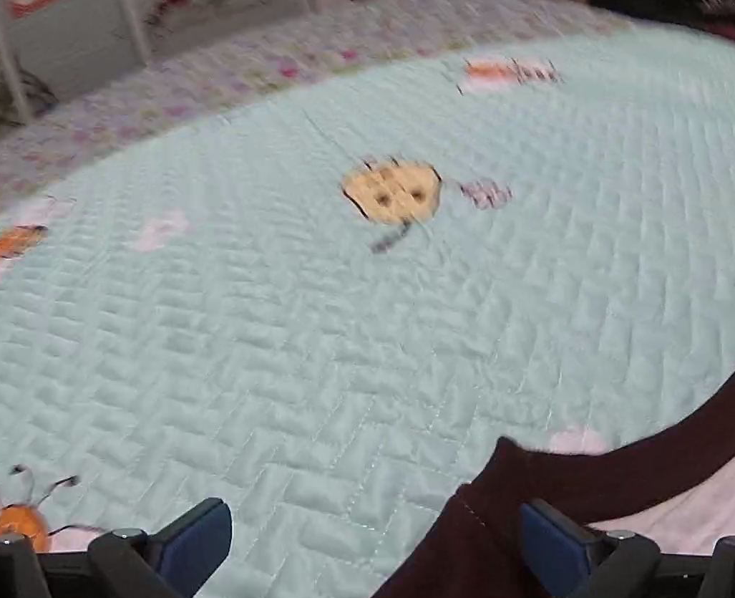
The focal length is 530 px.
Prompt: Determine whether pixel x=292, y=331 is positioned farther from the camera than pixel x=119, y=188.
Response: no

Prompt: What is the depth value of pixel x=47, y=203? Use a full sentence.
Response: From the lens, pixel x=47, y=203 is about 0.528 metres away.

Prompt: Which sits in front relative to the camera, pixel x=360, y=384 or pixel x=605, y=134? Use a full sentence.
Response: Pixel x=360, y=384 and pixel x=605, y=134 differ in depth, and the closer of them is pixel x=360, y=384.

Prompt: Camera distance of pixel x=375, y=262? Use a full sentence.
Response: The depth at pixel x=375, y=262 is 0.306 metres.

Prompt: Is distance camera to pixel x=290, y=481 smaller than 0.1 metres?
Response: no

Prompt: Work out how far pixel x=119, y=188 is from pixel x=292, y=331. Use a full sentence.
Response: Measured point to point, pixel x=119, y=188 and pixel x=292, y=331 are 0.332 metres apart.

